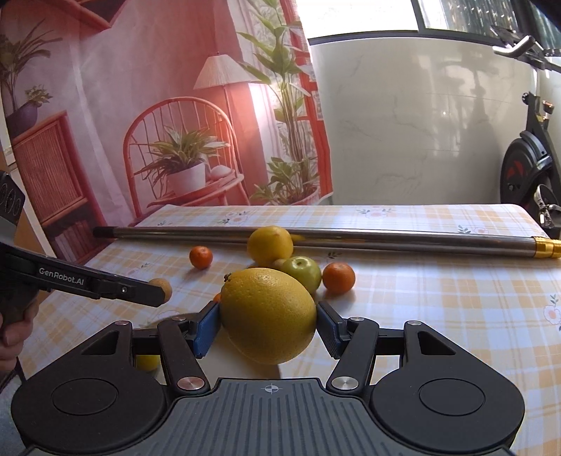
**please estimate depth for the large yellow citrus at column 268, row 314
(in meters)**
0.112

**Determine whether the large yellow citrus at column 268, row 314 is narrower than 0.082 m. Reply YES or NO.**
YES

